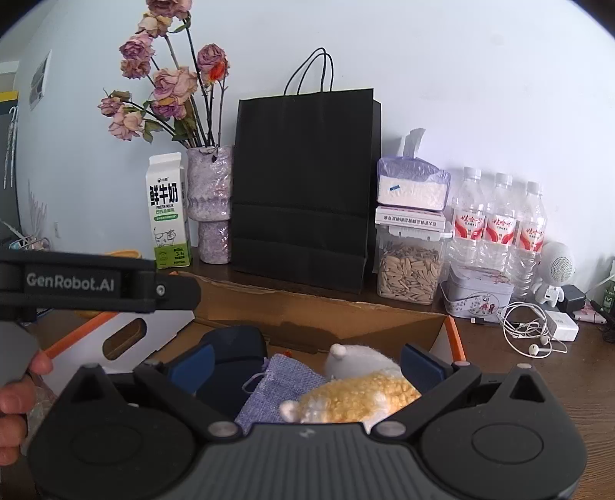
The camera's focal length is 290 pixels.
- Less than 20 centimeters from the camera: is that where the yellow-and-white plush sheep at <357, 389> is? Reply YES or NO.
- YES
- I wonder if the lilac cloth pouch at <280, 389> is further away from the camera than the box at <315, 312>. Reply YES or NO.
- NO
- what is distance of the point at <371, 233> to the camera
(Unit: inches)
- about 17.1 inches
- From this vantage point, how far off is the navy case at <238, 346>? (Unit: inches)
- about 10.6 inches
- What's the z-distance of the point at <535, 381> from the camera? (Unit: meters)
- about 0.064 meters
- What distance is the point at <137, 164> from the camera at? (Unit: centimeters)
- about 70.1 centimeters
